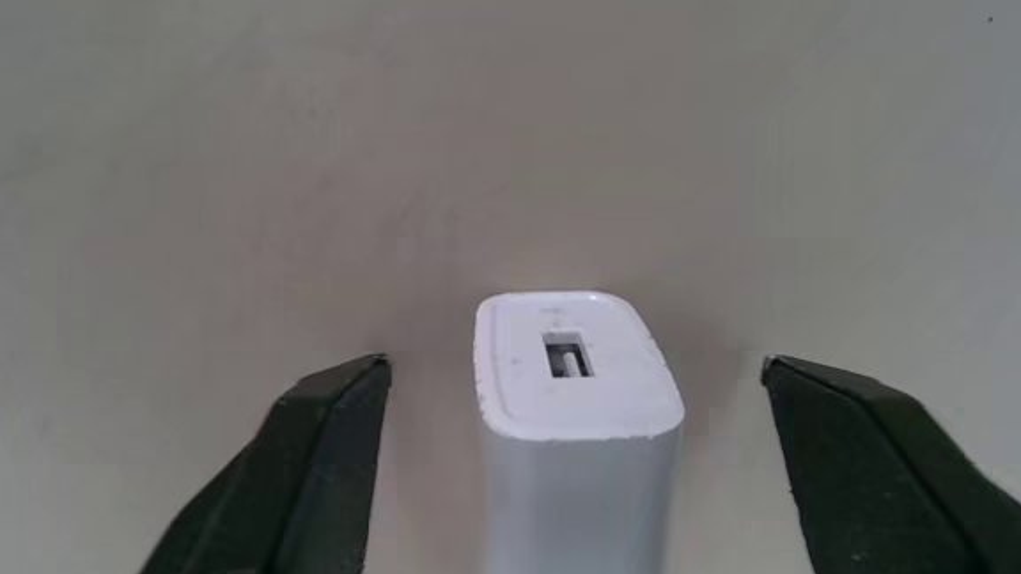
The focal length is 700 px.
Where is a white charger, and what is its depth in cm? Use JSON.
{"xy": [576, 500], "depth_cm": 8.1}
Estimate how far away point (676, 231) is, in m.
0.103
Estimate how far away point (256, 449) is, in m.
0.073
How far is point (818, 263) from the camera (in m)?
0.107
